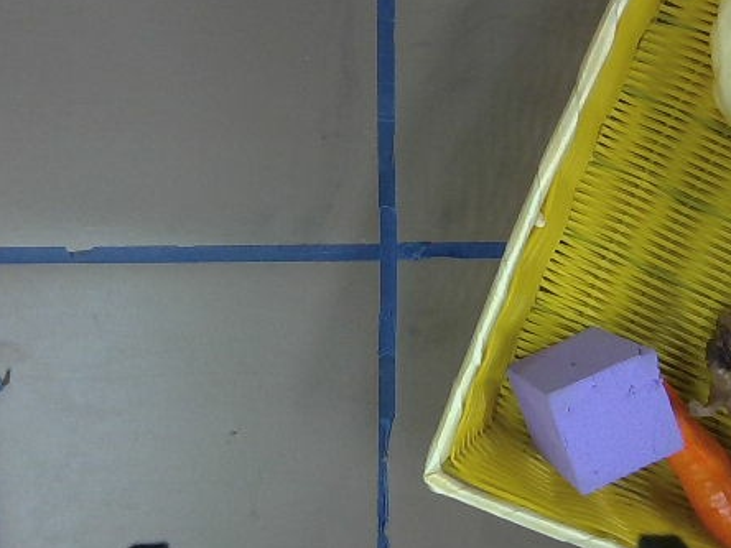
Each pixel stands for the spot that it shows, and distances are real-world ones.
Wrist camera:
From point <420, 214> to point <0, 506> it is 313 mm.
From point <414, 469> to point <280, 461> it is 82 mm.
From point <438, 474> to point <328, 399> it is 111 mm.
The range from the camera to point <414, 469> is 467 mm.
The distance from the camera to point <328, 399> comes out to 461 mm.
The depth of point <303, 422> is 462 mm.
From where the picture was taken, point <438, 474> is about 368 mm away.
